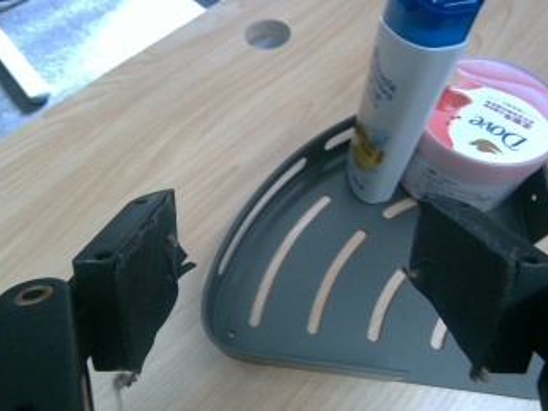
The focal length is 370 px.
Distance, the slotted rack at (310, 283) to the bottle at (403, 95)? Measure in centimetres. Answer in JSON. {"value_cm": 14.2}
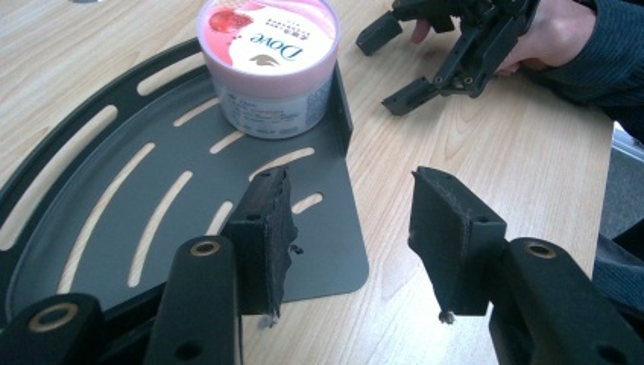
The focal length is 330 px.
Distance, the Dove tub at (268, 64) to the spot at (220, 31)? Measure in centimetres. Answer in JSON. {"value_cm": 4.2}
